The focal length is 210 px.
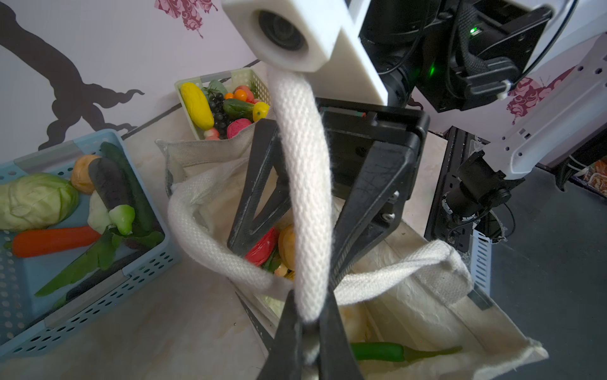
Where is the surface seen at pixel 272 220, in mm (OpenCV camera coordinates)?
(-24, 26, 150)

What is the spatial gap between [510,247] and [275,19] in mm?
615

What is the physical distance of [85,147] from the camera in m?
0.406

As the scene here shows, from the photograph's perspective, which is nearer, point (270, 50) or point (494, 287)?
point (270, 50)

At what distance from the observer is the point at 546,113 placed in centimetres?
29.9

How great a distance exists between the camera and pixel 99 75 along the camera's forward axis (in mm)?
470

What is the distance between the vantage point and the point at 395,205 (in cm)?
12.4

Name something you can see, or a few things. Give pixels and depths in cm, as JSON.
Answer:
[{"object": "raised strap", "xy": [305, 165], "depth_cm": 7.1}]

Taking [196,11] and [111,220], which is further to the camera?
[196,11]

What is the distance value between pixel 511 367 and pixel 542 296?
408mm

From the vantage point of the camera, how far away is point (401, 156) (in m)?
0.099

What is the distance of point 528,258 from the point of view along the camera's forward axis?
1.444 feet

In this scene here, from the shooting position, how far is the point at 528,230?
480 millimetres

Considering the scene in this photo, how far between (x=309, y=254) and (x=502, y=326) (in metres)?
0.181

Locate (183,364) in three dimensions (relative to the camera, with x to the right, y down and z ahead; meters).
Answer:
(-0.172, 0.240, 0.295)

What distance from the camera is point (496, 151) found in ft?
1.181

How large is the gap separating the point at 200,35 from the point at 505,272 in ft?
3.061

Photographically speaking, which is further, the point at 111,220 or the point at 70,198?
the point at 70,198
